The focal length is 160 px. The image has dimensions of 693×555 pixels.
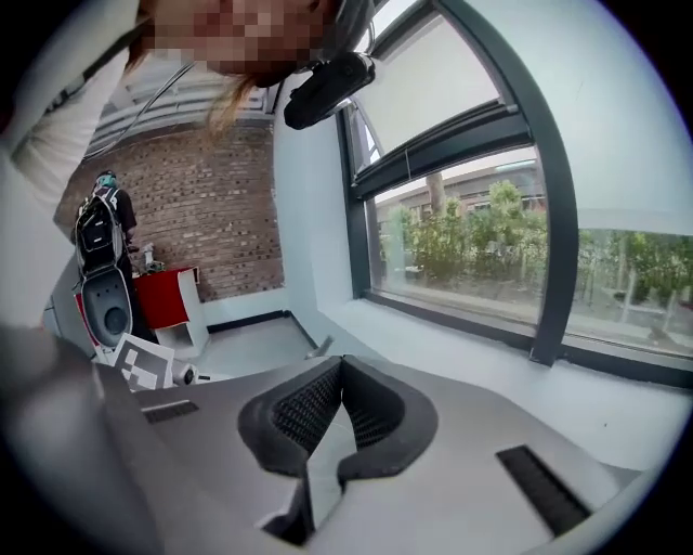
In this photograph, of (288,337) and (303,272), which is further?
(288,337)

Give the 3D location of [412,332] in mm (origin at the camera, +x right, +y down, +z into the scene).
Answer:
(235, 217, 552)

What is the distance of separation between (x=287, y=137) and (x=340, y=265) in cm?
110.0

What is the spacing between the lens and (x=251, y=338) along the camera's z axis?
1322 mm

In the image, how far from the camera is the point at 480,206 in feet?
1.479

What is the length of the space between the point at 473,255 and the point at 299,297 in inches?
45.62

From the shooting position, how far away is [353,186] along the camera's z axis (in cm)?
89.4

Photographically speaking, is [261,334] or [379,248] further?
[261,334]

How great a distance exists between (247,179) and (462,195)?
6.527 ft

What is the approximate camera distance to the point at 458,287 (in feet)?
1.896

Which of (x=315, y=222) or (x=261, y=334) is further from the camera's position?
(x=261, y=334)

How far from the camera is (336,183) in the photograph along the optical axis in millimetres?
897

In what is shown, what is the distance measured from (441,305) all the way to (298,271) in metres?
0.947

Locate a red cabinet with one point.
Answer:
(164, 299)

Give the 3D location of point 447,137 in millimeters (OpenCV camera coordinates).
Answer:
(335, -453, 400)

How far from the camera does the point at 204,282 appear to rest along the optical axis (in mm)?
1389

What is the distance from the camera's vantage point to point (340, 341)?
2.309 ft

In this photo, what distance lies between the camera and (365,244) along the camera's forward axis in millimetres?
1006
